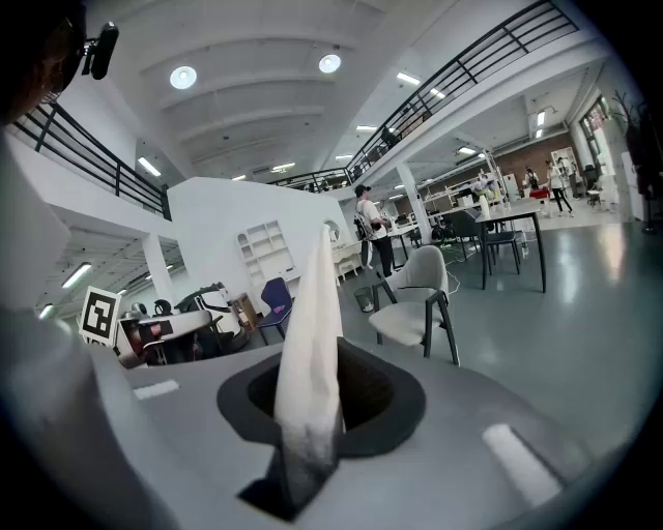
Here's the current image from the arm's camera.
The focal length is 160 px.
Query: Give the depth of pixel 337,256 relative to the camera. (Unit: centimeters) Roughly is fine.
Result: 348
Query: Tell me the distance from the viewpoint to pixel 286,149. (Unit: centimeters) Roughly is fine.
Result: 616
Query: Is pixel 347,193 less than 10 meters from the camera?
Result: yep
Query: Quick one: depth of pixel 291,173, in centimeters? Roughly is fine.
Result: 794
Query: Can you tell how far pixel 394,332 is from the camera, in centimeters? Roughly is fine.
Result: 75
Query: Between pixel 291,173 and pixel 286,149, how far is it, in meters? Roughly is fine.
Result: 1.80
